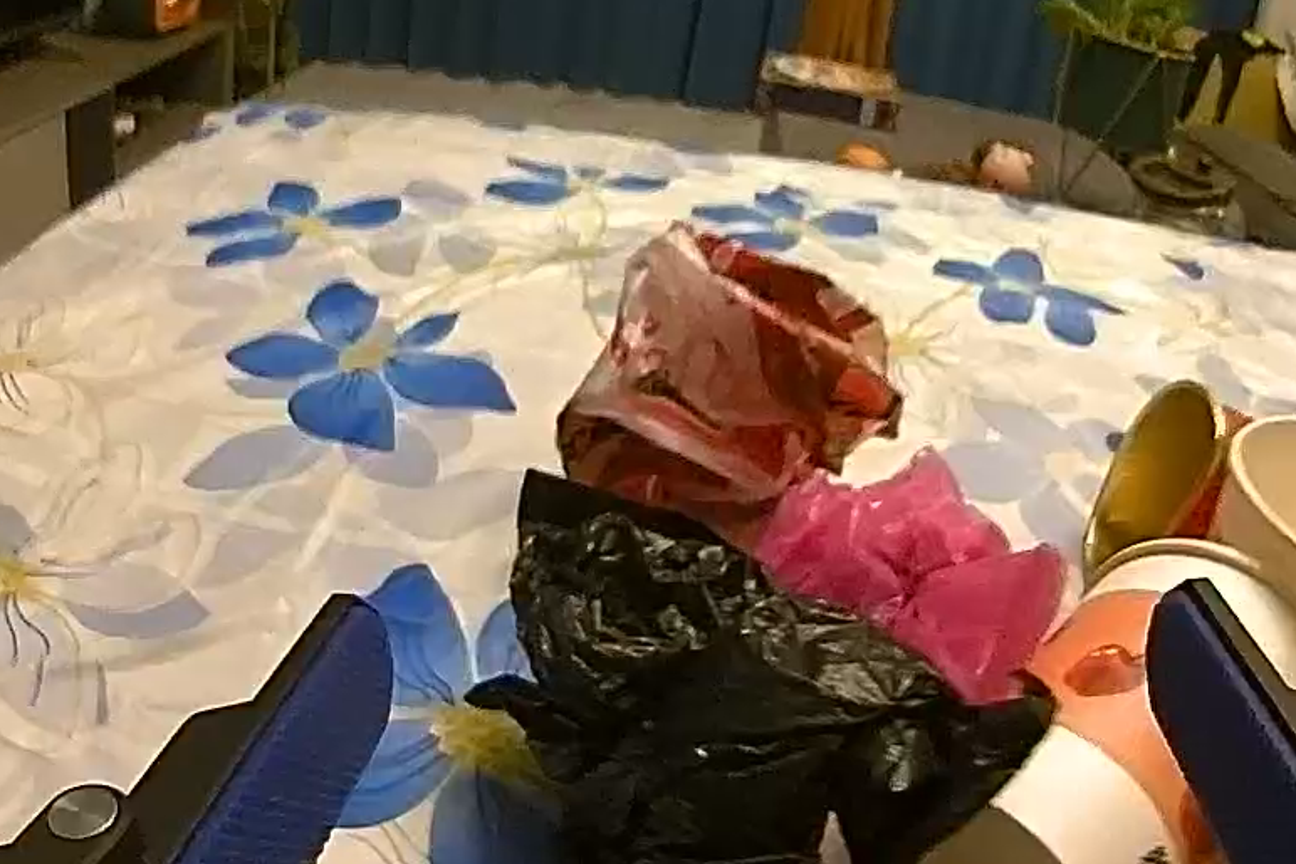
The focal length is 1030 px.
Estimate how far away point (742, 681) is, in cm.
15.6
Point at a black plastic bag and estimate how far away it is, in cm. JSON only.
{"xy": [702, 712], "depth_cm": 15.5}
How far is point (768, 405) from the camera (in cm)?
26.7
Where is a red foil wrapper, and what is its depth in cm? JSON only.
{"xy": [741, 378], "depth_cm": 26.7}
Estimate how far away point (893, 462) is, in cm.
34.3
